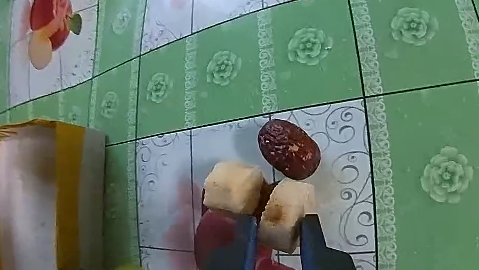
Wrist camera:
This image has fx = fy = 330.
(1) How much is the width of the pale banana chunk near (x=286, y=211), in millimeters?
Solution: Around 15 millimeters
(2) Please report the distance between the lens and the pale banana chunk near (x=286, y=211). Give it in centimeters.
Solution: Around 12.0 centimeters
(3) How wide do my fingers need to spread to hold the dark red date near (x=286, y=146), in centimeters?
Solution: Around 2.1 centimeters
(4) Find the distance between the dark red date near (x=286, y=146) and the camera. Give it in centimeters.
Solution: Around 13.8 centimeters
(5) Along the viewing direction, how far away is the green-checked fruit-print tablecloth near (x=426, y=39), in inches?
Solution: Around 5.2 inches
